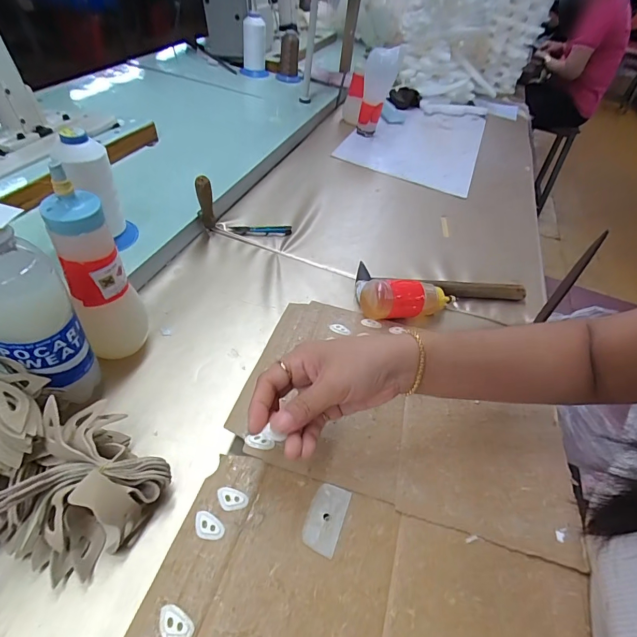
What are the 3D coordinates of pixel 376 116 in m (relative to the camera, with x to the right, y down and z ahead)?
(0.133, -0.466, 0.911)

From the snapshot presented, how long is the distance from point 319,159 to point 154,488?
68.0 centimetres

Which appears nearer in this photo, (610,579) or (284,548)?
(610,579)

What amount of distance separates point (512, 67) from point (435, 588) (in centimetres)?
150.9

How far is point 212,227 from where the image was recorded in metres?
0.604

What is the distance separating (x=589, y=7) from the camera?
206.8cm

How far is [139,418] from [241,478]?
0.426 ft

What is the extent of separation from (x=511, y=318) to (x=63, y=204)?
540mm

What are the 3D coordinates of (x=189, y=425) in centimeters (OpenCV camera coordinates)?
(-12.8, 10.7, 39.2)

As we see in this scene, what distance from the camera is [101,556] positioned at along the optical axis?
0.309 meters

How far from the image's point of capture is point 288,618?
0.893 feet

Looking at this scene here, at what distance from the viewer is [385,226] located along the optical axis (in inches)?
27.65

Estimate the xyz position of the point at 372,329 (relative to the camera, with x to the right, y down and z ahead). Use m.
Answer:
(0.069, 0.014, 0.501)

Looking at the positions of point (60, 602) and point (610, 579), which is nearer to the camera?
point (610, 579)

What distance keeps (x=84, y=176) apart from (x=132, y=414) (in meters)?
0.270

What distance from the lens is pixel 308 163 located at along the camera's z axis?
0.775 metres

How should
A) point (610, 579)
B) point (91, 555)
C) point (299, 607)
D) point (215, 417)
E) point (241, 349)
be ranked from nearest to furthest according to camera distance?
point (610, 579)
point (299, 607)
point (91, 555)
point (215, 417)
point (241, 349)

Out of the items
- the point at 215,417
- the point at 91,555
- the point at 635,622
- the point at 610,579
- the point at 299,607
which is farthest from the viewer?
the point at 215,417

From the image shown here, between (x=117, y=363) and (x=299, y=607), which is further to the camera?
(x=117, y=363)

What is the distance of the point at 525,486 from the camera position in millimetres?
365

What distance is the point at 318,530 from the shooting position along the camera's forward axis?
1.020ft

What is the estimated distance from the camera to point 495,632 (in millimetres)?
284

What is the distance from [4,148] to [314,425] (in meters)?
0.648
